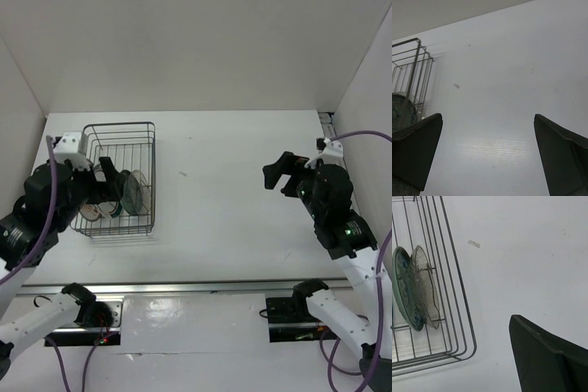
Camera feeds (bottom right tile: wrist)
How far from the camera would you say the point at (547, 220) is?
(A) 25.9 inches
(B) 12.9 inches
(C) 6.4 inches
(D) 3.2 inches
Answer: A
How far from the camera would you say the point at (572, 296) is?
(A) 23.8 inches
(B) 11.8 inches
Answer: A
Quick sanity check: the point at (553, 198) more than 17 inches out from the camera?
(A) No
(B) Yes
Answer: B
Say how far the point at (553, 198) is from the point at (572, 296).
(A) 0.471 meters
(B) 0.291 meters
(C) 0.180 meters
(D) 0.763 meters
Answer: B
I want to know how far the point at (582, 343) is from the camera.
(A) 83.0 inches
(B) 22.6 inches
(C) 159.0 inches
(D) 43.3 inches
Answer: B
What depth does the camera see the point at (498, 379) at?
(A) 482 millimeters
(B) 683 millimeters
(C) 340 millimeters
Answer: A
